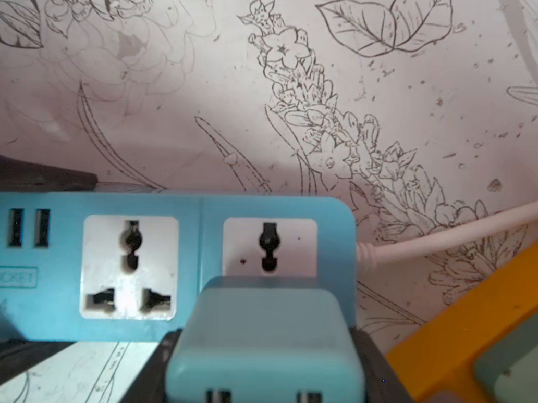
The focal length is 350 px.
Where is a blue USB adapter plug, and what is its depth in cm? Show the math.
Pixel: (259, 366)
Edge pixels: (166, 379), (364, 380)
Size in the image = √((364 − 166)² + (380 − 379)²) = 198 px
Actual size ≈ 3.9 cm
Distance = focal length × actual size / size in the image = 350 × 3.9 / 198 = 6.9 cm
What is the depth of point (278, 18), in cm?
16.8
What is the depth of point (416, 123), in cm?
16.3
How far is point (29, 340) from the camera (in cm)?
12.2
